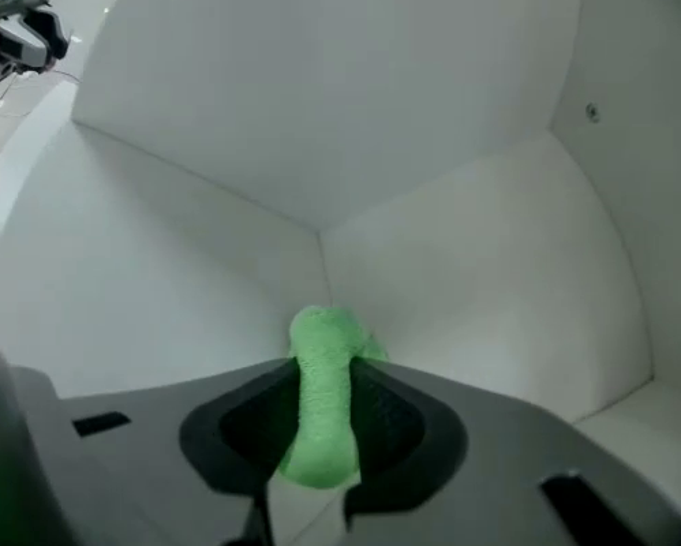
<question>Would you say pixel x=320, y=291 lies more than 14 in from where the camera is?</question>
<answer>nope</answer>
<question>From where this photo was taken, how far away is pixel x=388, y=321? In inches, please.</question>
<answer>7.8 in</answer>
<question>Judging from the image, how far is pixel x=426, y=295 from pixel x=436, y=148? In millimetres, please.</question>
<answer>126 mm</answer>
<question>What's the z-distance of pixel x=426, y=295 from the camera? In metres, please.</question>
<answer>0.183 m</answer>
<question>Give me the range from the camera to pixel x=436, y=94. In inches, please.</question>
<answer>3.7 in</answer>
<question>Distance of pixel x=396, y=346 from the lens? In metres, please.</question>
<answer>0.192 m</answer>
